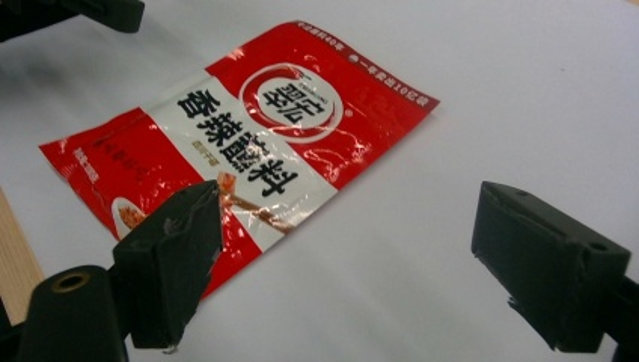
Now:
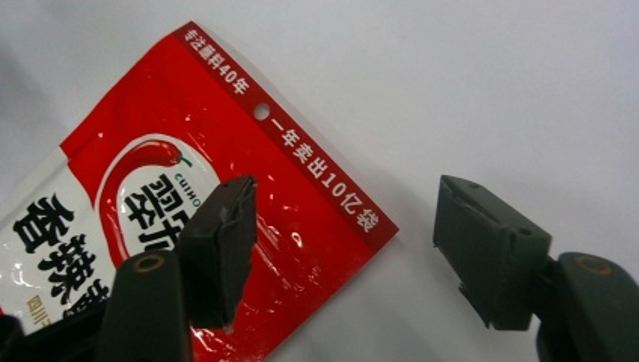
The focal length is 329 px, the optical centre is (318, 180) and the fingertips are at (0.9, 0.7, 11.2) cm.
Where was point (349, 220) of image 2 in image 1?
[411, 102]
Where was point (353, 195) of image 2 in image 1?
[412, 92]
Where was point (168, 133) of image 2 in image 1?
[292, 64]
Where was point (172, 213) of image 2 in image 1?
[300, 100]
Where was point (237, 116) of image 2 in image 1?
[338, 60]
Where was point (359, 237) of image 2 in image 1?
[418, 108]
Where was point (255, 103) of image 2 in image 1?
[349, 54]
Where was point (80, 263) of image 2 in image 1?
[229, 126]
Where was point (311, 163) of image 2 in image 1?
[386, 80]
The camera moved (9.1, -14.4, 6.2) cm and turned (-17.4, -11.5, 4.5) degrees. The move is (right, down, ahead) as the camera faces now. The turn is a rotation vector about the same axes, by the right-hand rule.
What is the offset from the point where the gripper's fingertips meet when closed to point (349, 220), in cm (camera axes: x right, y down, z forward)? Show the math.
In image 1: (411, 102)
Lens distortion: small
Without the rotation = (411, 102) rotated by (17.4, 11.5, -4.5) degrees = (495, -41)
Disparity in y = -41 − 220 = -261 px
Pixels from centre = -41 − 180 = -221 px
Depth = (focal length × move down − pixels from centre × move ahead) / disparity = (329 × (-14.4) − (-221) × 6.2) / (-261) = (-4737.6 − (-1370.2)) / (-261) = -3367.4 / (-261) = 12.9 cm
Right of the camera = (x − centre x) × depth / focal length = (349 − 318) × 12.9 / 329 = 1.2 cm
Down from the camera = (y − centre y) × depth / focal length = (220 − 180) × 12.9 / 329 = 1.6 cm
Offset = (right, down, depth) − fingertips = (1.2, 1.6, 12.9) − (0.9, 0.7, 11.2) = (0.3, 0.9, 1.7) cm
Between the fingers? maybe
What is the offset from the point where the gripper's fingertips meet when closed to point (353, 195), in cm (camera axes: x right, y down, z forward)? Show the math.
In image 1: (412, 92)
Lens distortion: small
Without the rotation = (412, 92) rotated by (17.4, 11.5, -4.5) degrees = (497, -56)
Disparity in y = -56 − 195 = -251 px
Pixels from centre = -56 − 180 = -236 px
Depth = (focal length × move down − pixels from centre × move ahead) / disparity = (329 × (-14.4) − (-236) × 6.2) / (-251) = (-4737.6 − (-1463.2)) / (-251) = -3274.4 / (-251) = 13.0 cm
Right of the camera = (x − centre x) × depth / focal length = (353 − 318) × 13.0 / 329 = 1.4 cm
Down from the camera = (y − centre y) × depth / focal length = (195 − 180) × 13.0 / 329 = 0.6 cm
Offset = (right, down, depth) − fingertips = (1.4, 0.6, 13.0) − (0.9, 0.7, 11.2) = (0.5, -0.1, 1.8) cm
Between the fingers? no
